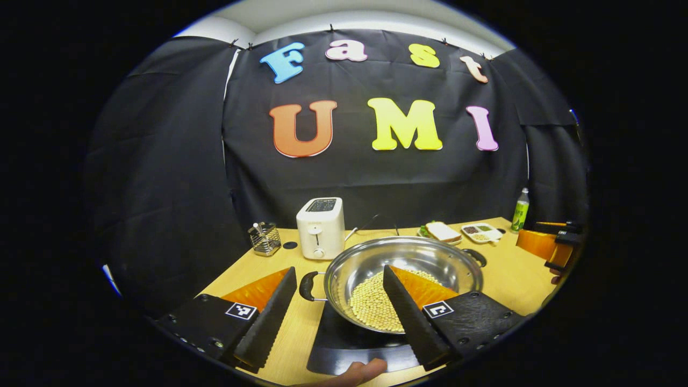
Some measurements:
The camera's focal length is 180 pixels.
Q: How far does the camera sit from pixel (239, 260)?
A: 42.5 cm
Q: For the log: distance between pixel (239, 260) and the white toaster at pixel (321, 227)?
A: 29.3 cm
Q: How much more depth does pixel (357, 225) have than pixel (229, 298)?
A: 68.4 cm
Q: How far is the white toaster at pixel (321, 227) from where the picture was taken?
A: 43.1 cm
